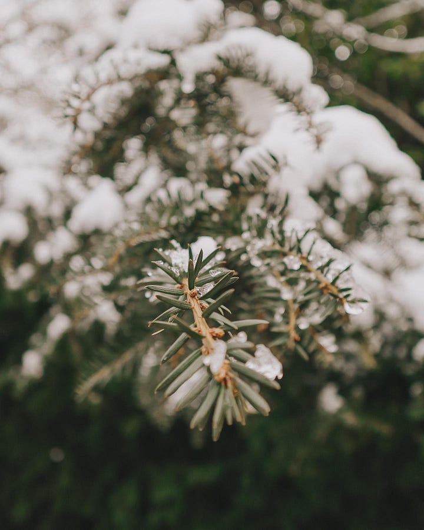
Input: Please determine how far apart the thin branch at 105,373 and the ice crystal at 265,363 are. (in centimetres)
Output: 12.3 cm.
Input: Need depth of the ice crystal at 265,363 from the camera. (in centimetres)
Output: 16.5 cm.
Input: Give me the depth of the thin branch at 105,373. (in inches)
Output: 10.2 in.
